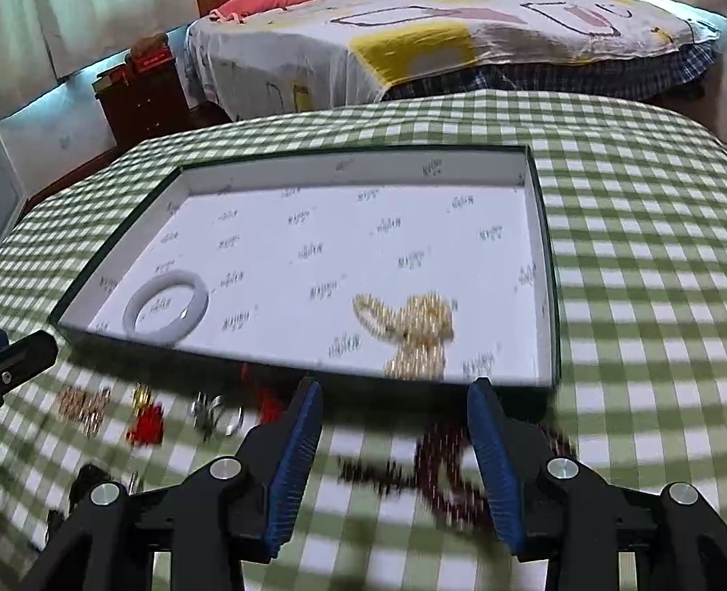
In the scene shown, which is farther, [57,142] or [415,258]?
[57,142]

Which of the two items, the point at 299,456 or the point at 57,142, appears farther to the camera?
the point at 57,142

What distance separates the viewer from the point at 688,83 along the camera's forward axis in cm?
100.9

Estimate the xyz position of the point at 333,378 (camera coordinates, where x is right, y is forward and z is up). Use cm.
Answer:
(-1.3, 17.8, -3.6)

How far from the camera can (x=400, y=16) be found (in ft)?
2.26

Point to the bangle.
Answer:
(167, 311)

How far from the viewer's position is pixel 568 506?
2.33 inches

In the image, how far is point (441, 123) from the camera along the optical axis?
1.282 ft

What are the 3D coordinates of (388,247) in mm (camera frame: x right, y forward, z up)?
(17, 281, 33)

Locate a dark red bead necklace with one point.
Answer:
(450,473)

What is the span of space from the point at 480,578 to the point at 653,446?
0.330 feet

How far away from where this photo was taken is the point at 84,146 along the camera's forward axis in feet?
6.63

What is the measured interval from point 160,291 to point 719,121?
1.82 metres

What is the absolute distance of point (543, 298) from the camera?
0.671 ft

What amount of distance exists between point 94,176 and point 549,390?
74.3 centimetres

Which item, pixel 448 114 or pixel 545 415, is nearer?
pixel 545 415

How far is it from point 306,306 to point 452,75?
550mm

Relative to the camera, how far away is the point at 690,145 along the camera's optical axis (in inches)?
14.31

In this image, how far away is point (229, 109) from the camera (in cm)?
145.3

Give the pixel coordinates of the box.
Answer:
[545,284]
